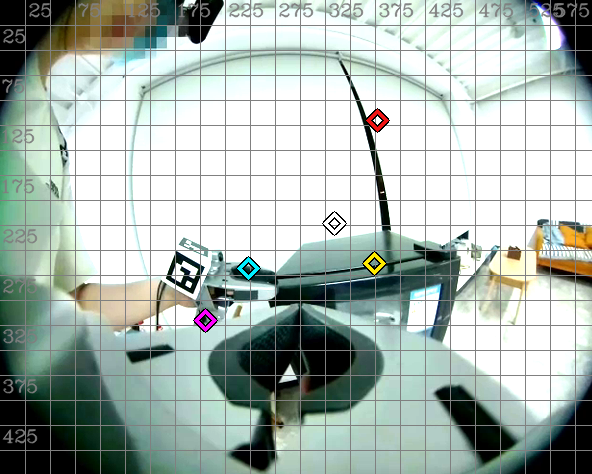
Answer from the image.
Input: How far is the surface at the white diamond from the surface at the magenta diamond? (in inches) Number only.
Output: 33.8
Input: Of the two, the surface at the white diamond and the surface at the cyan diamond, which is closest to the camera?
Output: surface at the cyan diamond
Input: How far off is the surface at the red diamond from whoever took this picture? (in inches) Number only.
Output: 34.2
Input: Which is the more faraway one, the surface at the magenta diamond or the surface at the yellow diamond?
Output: surface at the yellow diamond
